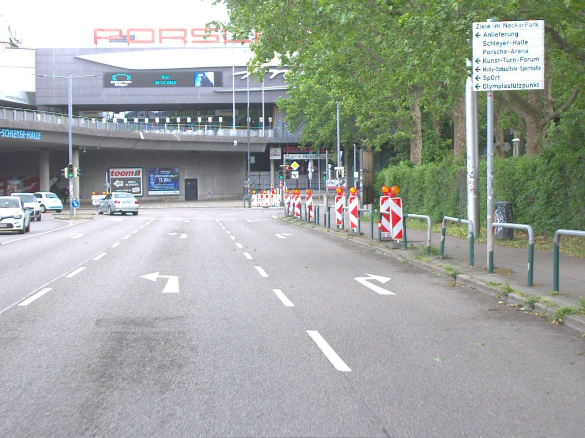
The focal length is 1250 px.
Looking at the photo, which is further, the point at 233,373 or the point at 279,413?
the point at 233,373

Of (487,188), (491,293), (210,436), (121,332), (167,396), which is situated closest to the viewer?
(210,436)

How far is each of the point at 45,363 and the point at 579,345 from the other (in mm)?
5348

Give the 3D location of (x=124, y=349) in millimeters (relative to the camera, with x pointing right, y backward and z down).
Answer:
(-1568, -11708, 1217)

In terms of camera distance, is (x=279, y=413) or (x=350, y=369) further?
(x=350, y=369)

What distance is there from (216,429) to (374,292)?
11.2m

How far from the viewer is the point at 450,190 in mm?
46197

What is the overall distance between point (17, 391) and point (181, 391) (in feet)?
4.00

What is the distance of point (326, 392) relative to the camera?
30.9 feet

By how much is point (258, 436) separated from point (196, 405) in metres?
1.18

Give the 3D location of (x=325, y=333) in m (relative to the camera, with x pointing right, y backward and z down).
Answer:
(0.35, -13.35, 1.22)

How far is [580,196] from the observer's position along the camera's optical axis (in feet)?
98.7

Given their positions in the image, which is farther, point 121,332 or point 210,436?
point 121,332

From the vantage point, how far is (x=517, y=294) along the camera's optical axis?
1786 centimetres

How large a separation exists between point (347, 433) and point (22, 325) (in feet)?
22.2

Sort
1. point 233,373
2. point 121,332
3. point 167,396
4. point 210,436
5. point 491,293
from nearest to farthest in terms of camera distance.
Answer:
point 210,436 < point 167,396 < point 233,373 < point 121,332 < point 491,293

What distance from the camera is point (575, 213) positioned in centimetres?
3021

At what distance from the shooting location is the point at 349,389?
9.67 meters

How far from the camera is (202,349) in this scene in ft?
39.1

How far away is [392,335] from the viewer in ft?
43.6

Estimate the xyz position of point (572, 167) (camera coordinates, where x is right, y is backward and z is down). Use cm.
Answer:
(682, -3044, -125)

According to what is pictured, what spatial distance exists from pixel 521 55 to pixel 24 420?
51.1 feet

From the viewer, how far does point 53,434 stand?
772 cm
